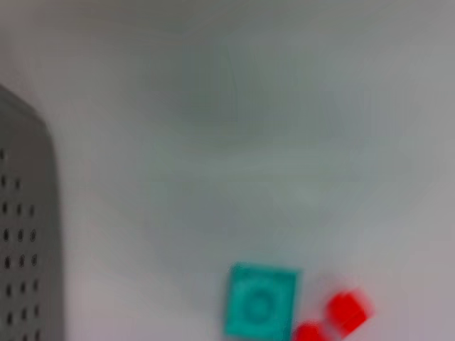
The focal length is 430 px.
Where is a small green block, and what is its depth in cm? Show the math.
Location: (263, 291)
Opposite edges: (228, 297), (293, 307)
Apparent size = √((293 - 228)² + (307 - 297)²) = 66 px
Physical size ≈ 3.2 cm
Depth = focal length × physical size / apparent size = 430 × 3.2 / 66 = 20.8 cm
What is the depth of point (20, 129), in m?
0.183
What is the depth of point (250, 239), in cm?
22.4
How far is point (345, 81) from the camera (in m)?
0.230
